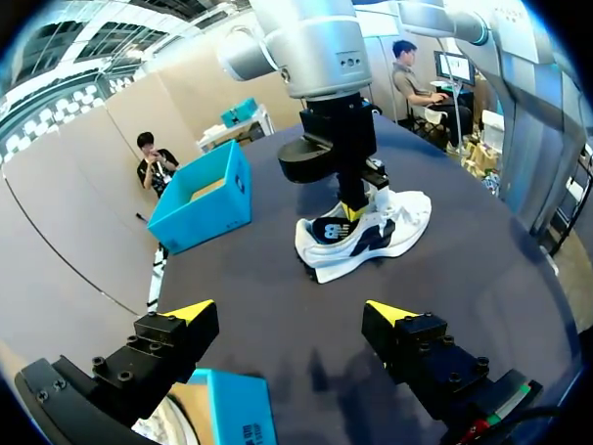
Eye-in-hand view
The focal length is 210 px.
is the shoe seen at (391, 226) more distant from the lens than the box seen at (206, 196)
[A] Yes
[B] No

B

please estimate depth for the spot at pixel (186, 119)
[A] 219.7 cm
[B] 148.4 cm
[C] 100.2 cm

A

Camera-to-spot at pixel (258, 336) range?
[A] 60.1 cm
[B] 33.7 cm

B

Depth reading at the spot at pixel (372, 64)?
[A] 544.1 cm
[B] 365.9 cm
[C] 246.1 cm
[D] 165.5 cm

D

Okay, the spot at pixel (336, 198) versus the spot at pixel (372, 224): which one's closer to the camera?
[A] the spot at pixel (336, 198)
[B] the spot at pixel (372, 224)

B

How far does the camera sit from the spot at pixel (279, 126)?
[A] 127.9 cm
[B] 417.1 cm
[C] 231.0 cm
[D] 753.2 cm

C

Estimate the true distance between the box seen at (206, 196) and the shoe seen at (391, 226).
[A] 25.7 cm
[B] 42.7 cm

B

